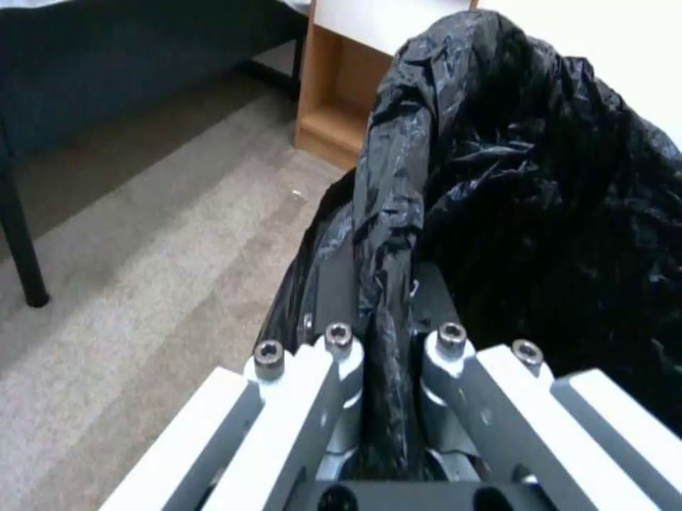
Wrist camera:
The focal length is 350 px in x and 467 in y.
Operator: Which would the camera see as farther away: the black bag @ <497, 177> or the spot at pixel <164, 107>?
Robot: the spot at pixel <164, 107>
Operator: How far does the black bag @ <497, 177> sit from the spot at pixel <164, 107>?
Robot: 106.7 cm
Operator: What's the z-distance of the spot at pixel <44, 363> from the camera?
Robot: 46.7 cm
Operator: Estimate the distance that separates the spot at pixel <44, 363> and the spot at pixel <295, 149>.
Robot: 73.2 cm
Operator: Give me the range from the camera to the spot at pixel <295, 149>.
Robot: 105.3 cm
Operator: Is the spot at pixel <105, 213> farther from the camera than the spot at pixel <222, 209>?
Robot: nope
